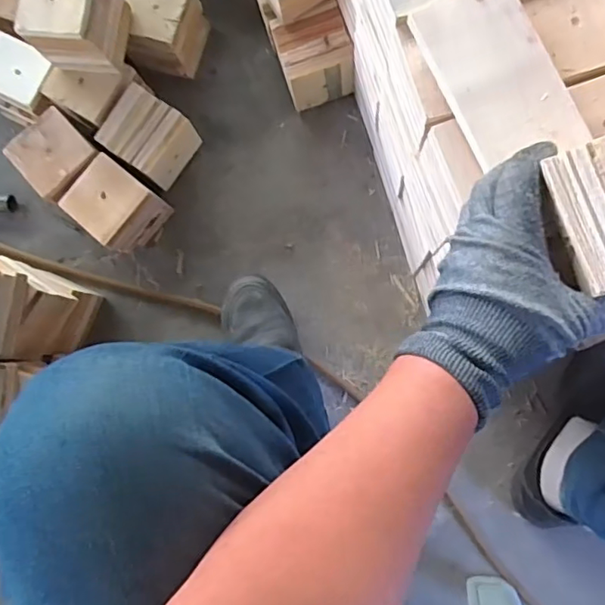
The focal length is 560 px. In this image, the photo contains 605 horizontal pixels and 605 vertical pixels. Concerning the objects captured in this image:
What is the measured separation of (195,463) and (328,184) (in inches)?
22.79

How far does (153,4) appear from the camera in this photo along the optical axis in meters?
0.751

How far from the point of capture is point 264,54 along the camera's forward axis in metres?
0.836

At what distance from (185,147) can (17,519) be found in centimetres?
62.7

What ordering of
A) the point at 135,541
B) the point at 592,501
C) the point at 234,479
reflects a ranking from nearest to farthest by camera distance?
the point at 135,541 < the point at 234,479 < the point at 592,501

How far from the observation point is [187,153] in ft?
2.648

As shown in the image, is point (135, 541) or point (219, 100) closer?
point (135, 541)

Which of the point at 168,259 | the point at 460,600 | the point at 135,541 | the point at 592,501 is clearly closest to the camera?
the point at 135,541

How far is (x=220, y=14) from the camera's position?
873 mm

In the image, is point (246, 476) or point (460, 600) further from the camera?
point (460, 600)

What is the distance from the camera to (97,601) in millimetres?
263

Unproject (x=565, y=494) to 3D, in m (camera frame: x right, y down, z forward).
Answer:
(0.294, 0.215, 0.631)

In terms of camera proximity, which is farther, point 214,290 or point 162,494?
point 214,290

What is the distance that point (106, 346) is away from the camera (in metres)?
0.327

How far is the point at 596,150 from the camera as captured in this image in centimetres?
36.2

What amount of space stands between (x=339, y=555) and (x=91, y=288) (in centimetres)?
66.3

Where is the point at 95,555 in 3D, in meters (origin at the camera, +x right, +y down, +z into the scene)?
(-0.096, 0.117, 0.262)

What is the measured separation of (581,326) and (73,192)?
63.9 cm

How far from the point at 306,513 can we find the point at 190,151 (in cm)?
64.2

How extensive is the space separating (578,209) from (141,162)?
56.9cm

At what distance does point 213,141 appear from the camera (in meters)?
0.827

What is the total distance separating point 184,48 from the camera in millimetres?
794

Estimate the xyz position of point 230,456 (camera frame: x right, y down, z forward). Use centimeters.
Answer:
(-3.9, 8.3, 30.6)
